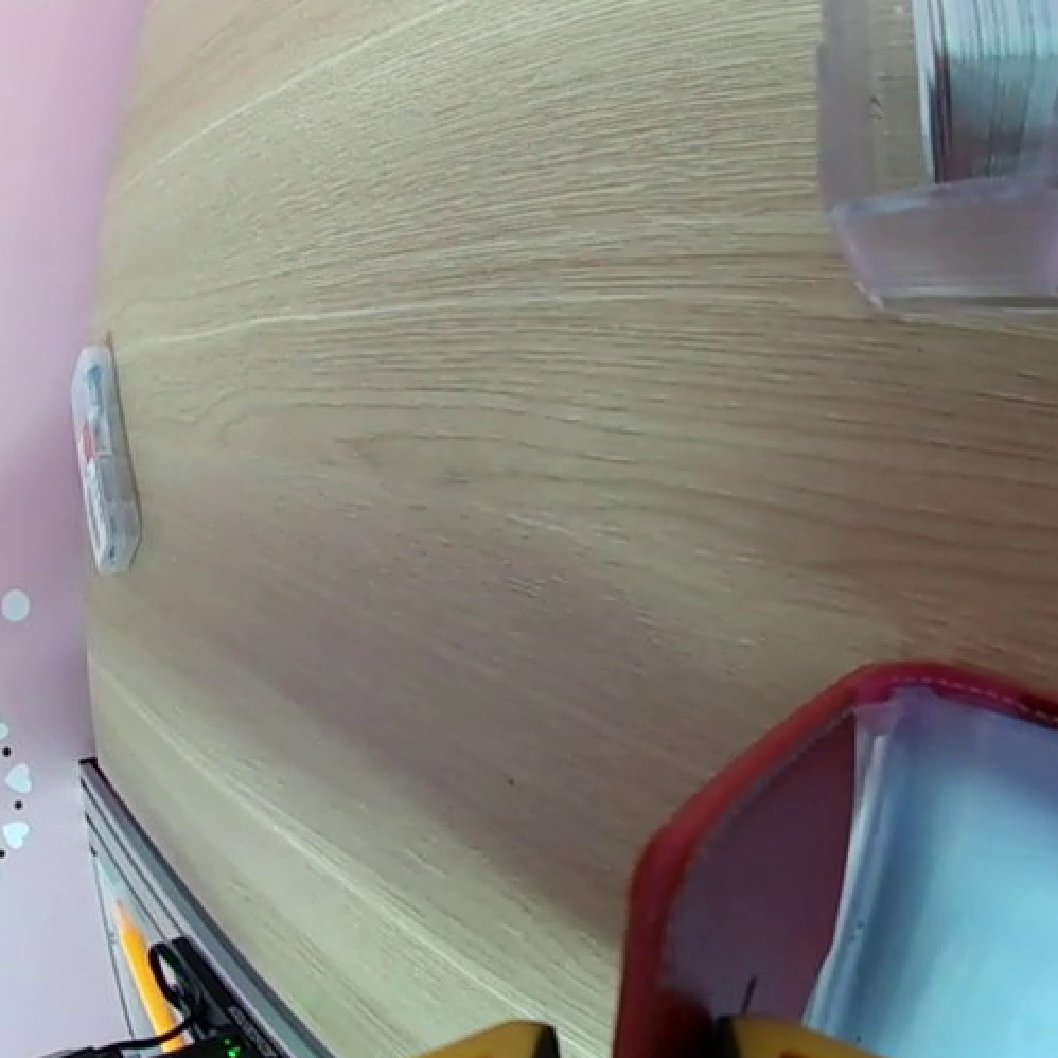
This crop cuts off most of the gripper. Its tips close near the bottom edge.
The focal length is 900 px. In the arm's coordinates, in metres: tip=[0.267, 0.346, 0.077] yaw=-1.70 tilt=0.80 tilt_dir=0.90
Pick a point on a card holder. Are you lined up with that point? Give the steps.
Card holder: at (999, 887)
Going straight down, the gripper lands at: (788, 957)
Gap right in the picture ≈ 0.020 m
Gap up in the picture ≈ 0.003 m
Picture right, in the arm's axes = (cos(yaw), sin(yaw)) = (cos(-1.70), sin(-1.70)) = (-0.129, -0.992)
Picture up, in the arm's axes = (-sin(yaw), cos(yaw)) = (0.992, -0.129)
Move = gap right × picture right + gap up × picture up = 0.020 × (-0.129, -0.992) + 0.003 × (0.992, -0.129) = (0.000, -0.020) m
New position = tip + move = (0.267, 0.346) + (0.000, -0.020) = (0.267, 0.326) m
Distance to move = √(0.000² + (-0.020)²) = 0.02000 m
Lined up (within 0.02 m)? 0.02000 ≥ 0.02, so no
